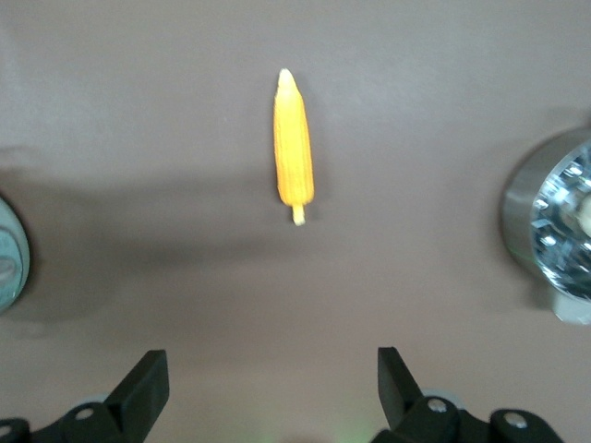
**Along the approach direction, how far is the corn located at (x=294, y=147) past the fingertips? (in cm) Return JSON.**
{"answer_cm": 33.3}

